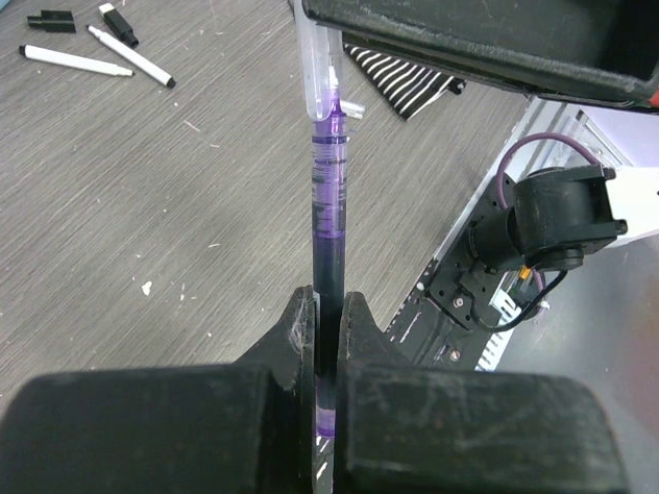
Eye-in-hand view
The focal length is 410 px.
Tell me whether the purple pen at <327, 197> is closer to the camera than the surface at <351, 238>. Yep
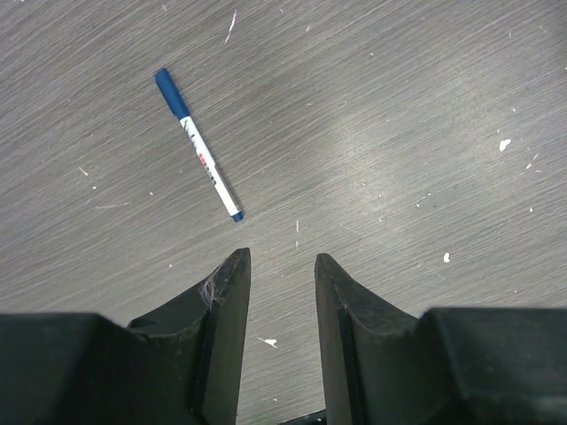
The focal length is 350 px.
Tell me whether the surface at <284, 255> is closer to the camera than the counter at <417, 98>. Nope
